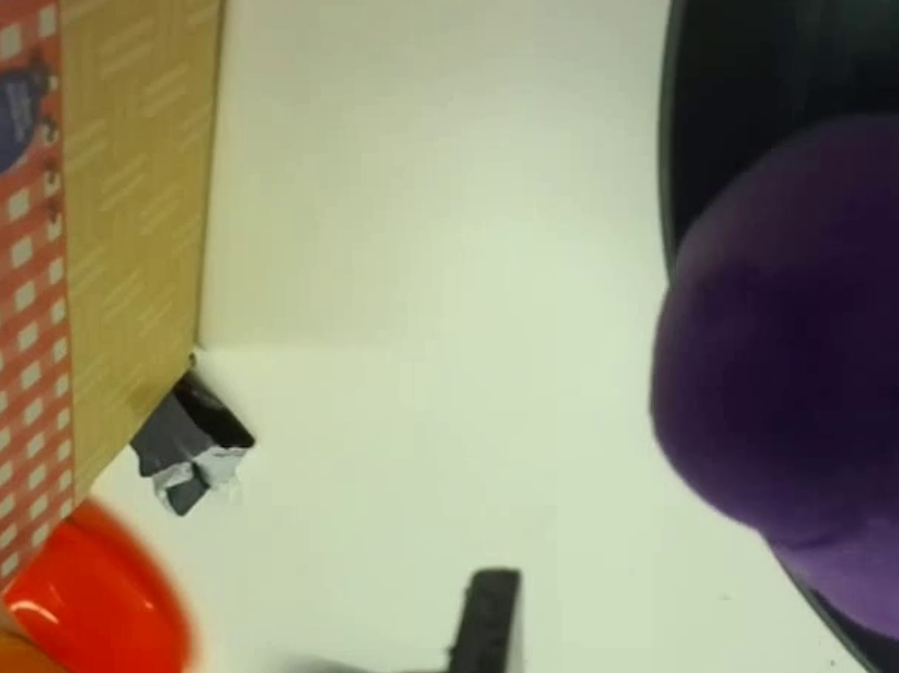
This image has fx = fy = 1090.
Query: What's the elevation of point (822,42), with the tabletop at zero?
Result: approx. 0.7 inches
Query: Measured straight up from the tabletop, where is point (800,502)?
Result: approx. 3.0 inches
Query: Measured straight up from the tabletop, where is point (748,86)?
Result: approx. 1.0 inches
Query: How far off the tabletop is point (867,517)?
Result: approx. 3.0 inches
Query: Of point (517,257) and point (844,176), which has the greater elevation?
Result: point (844,176)
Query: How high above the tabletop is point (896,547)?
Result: approx. 3.0 inches
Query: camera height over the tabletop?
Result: approx. 7.5 inches
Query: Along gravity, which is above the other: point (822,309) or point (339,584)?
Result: point (822,309)
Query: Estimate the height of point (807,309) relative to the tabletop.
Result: approx. 2.6 inches
